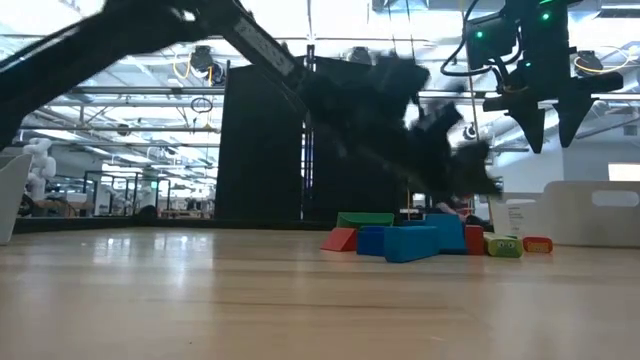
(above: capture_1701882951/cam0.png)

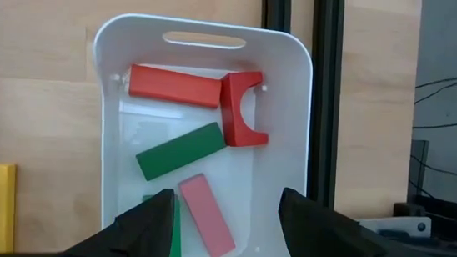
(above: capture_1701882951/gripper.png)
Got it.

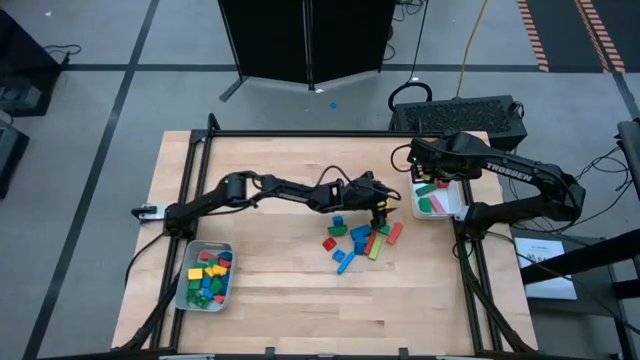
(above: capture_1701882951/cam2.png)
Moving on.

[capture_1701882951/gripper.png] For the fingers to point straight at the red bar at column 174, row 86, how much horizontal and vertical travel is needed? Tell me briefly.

The move is 3.6 cm left and 2.7 cm up.

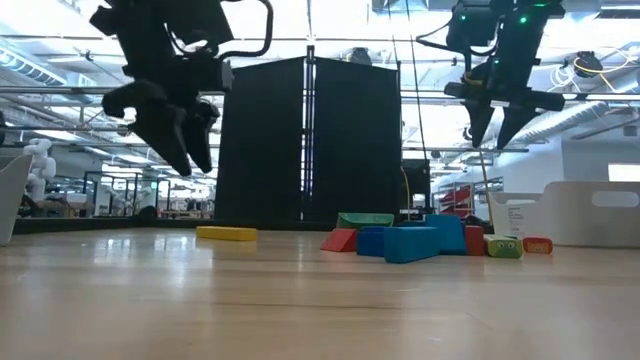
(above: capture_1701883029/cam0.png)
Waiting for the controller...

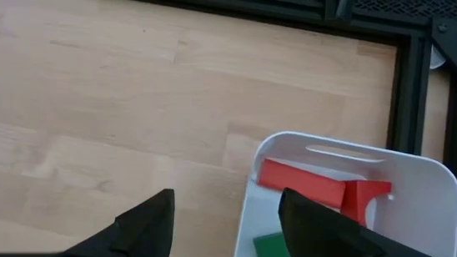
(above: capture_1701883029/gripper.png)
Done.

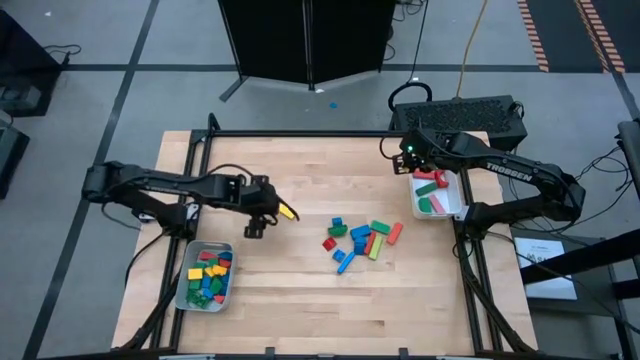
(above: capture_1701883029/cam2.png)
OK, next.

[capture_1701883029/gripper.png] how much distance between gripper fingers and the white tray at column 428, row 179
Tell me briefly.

The white tray at column 428, row 179 is 17.5 cm away.

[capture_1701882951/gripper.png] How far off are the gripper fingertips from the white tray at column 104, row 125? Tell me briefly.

My estimate: 11.1 cm.

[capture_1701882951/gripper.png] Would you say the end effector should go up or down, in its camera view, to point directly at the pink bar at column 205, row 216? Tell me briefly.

Down in the wrist-cam view.

